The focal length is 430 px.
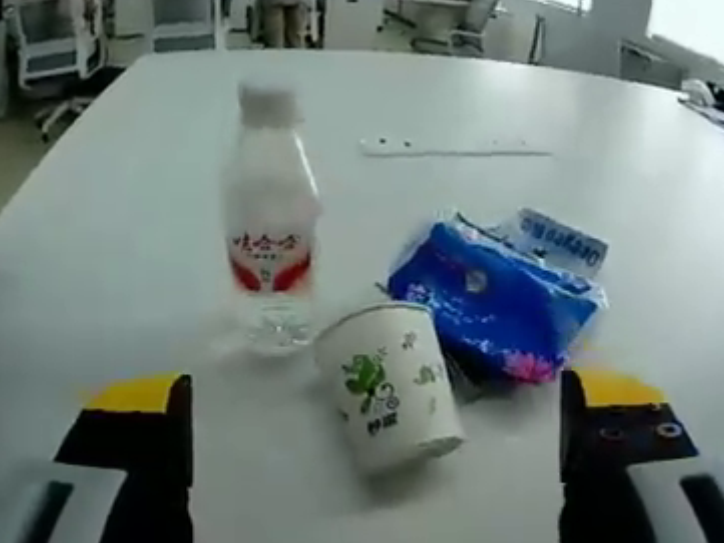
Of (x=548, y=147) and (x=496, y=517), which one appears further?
(x=548, y=147)

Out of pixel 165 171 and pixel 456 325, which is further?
pixel 165 171

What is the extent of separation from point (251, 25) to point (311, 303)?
9.870ft

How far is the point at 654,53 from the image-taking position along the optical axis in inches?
83.13

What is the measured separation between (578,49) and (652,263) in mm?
3385

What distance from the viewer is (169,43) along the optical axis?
6.678ft

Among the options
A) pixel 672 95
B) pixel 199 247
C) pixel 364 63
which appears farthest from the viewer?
pixel 672 95

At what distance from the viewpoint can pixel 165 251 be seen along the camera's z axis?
13.69 inches

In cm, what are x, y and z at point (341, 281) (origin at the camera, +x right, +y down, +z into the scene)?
(-1.6, 0.8, 34.4)

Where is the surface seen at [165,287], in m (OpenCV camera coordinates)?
(-0.158, 0.018, 0.317)

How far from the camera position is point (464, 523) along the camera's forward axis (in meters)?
0.201

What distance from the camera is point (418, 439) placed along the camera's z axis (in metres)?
0.192

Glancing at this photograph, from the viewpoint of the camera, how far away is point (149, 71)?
762 mm

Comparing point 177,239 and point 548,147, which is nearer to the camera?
point 177,239

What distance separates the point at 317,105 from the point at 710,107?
60.13 inches

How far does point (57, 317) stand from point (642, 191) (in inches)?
28.14

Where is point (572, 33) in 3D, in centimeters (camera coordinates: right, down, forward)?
(181.0, -195.3, 284.6)

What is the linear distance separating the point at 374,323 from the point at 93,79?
9.321 feet

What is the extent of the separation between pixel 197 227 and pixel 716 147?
1.162 m

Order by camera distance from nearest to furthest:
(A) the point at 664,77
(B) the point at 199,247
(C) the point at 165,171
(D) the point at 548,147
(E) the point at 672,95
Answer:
(B) the point at 199,247
(C) the point at 165,171
(D) the point at 548,147
(E) the point at 672,95
(A) the point at 664,77

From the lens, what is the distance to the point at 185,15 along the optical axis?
197.3 cm

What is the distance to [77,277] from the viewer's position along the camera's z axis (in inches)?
12.13

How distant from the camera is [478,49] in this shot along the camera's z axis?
2857 mm
